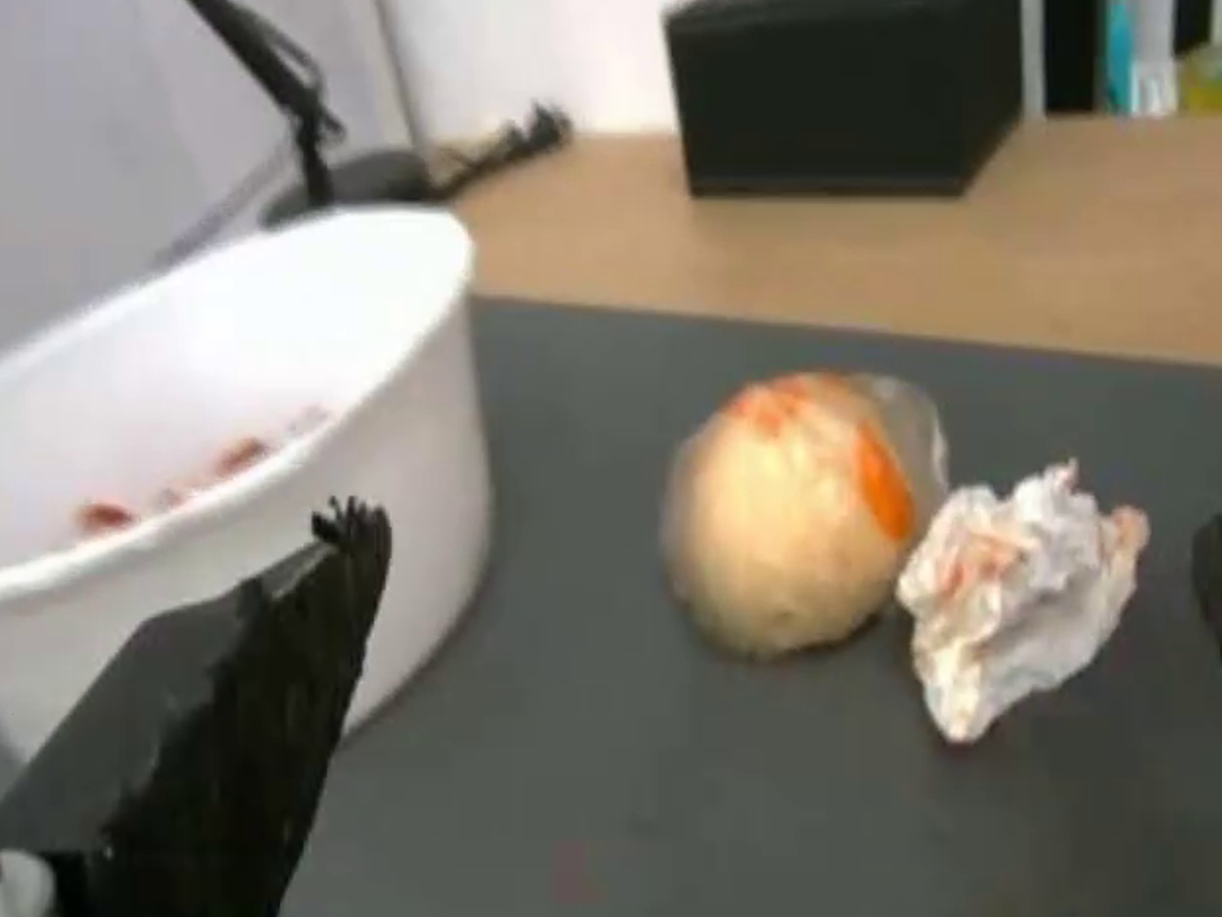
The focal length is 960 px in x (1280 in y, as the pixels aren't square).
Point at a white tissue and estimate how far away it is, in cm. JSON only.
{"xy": [1019, 584], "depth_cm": 26.8}
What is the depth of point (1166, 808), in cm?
25.9
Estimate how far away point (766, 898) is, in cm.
26.6
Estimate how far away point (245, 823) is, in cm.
8.9
